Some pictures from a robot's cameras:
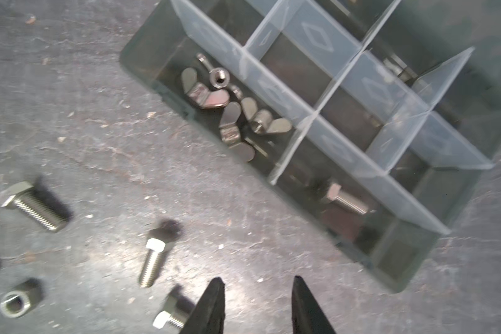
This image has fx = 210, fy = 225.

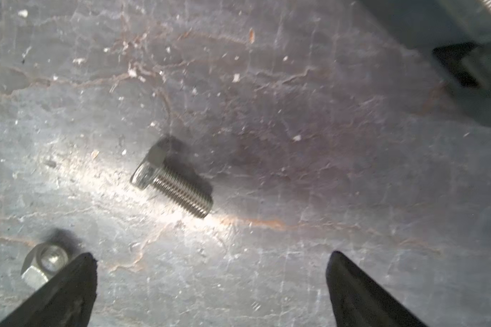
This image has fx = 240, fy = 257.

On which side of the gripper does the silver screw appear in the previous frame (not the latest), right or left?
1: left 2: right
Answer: 2: right
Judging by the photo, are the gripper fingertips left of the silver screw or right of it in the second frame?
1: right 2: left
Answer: 1: right
